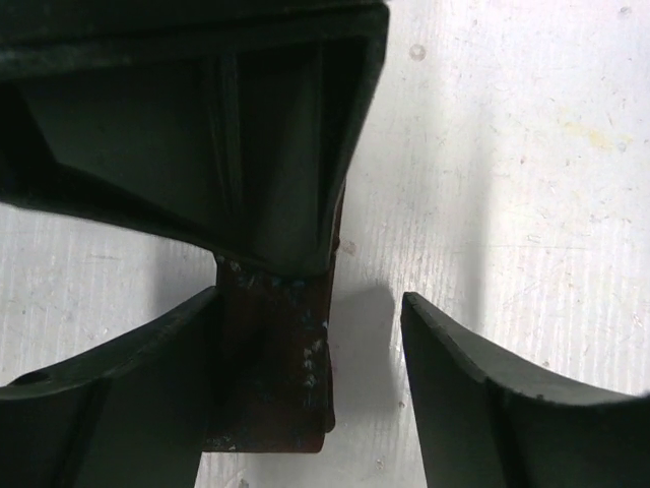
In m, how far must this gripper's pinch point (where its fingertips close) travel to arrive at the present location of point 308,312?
0.014

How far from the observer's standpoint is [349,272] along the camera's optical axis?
16.1cm

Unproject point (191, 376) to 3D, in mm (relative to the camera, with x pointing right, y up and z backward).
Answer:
(-34, -34, -113)

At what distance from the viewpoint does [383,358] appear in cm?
16.2

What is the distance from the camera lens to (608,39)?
174mm

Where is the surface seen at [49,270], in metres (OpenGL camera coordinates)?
(-0.096, -0.009, -0.152)

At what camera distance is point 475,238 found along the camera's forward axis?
0.166 m

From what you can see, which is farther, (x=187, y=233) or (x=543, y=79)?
(x=543, y=79)

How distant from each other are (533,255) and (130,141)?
149 mm

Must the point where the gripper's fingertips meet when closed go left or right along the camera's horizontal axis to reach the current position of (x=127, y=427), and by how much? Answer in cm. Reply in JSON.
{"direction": "left", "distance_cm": 3.1}

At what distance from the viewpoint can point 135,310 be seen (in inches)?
6.07

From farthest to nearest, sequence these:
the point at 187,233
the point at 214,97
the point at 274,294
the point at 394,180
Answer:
the point at 394,180, the point at 274,294, the point at 187,233, the point at 214,97

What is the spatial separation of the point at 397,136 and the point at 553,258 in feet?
0.252

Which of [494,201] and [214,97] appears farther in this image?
[494,201]

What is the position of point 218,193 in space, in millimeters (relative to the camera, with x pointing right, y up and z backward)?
(-21, 10, -89)

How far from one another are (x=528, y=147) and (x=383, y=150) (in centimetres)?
5.7

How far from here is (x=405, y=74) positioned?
0.165 metres

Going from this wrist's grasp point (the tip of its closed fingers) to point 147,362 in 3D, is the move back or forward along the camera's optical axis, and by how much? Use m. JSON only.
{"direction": "back", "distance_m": 0.062}

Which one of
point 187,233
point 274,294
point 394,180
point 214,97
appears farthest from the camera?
point 394,180

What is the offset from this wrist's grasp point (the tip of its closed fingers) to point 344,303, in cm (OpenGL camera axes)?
(1.1, -0.3, -1.2)

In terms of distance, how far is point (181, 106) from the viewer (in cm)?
7.1

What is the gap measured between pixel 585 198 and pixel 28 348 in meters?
0.213

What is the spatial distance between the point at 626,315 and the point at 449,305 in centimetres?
7.3

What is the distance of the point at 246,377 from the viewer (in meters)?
0.134

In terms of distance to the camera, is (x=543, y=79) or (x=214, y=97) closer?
(x=214, y=97)

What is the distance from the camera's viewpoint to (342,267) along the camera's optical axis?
0.161 metres

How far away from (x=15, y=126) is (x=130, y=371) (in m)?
0.045
